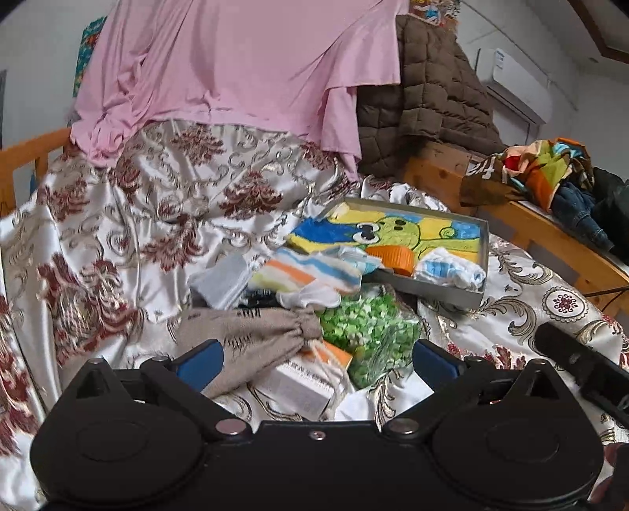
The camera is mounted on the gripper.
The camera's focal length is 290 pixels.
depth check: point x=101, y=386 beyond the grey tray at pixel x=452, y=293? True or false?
false
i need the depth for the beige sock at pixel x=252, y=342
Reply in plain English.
The beige sock at pixel x=252, y=342 sits 26.3 centimetres from the camera.
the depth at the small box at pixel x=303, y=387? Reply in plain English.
The small box at pixel x=303, y=387 sits 26.1 centimetres from the camera.
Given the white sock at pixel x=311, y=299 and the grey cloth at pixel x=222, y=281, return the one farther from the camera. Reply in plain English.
When the white sock at pixel x=311, y=299 and the grey cloth at pixel x=222, y=281 are compared by camera distance, the farther is the grey cloth.
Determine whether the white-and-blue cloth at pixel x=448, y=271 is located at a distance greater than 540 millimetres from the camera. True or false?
false
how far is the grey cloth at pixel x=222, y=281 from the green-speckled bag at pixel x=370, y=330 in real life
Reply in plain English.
The Euclidean distance from the green-speckled bag at pixel x=370, y=330 to the grey cloth at pixel x=222, y=281 measures 18.5 centimetres.
